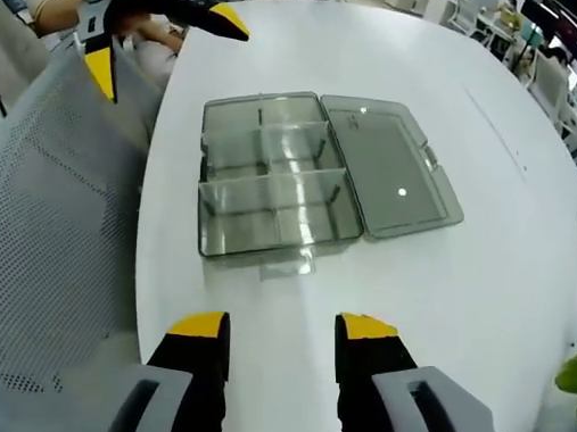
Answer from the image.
Tell me how far into the scene point (277,359) sits, measured from the camera.
16.2 centimeters.
Could you estimate how far point (329,150) is from the camera?
21.4 centimeters.
Give me the range from the camera to point (155,69).
80.6 centimeters.
